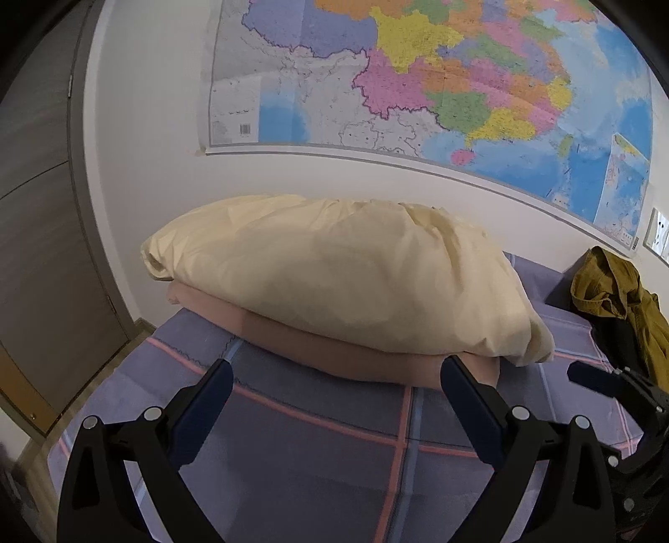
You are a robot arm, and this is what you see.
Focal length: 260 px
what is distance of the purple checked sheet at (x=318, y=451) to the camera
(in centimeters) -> About 16.1 cm.
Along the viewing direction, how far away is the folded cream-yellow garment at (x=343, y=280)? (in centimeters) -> About 21.1 cm.
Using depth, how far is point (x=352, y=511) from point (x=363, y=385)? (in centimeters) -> About 10.9 cm.
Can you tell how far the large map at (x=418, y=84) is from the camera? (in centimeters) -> About 28.3 cm.
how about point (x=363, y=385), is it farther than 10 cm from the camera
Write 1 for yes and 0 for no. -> 1
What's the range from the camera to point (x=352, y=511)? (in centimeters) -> About 12.4 cm.
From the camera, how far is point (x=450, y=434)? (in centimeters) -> About 17.3 cm.
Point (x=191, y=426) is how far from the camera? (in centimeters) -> About 6.9 cm.
